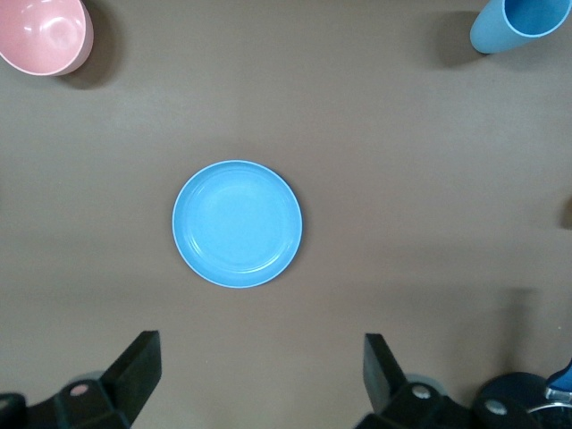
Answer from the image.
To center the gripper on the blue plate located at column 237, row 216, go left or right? Left.
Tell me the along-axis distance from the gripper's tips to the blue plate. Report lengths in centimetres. ~39.1 cm.
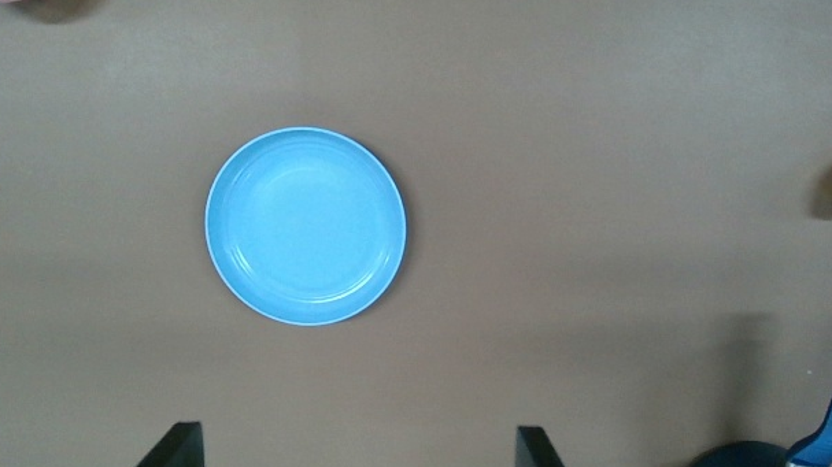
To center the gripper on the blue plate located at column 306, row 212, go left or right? Left.
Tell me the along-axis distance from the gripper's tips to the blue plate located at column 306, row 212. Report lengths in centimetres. ~38.8 cm.
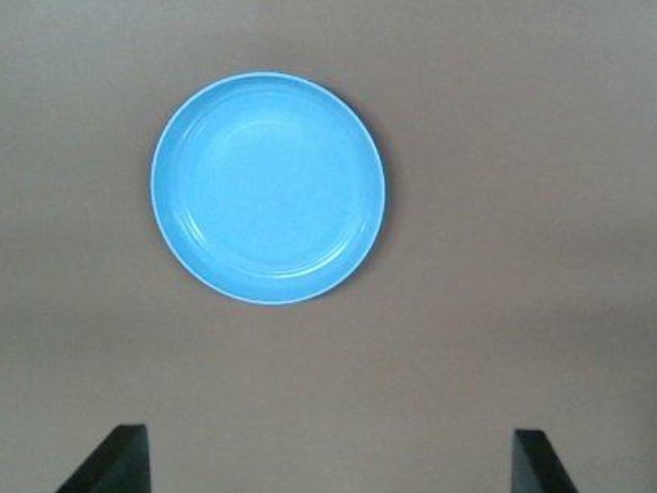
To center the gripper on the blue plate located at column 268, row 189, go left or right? Left.
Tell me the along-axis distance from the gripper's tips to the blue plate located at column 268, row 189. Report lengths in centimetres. ~38.8 cm.
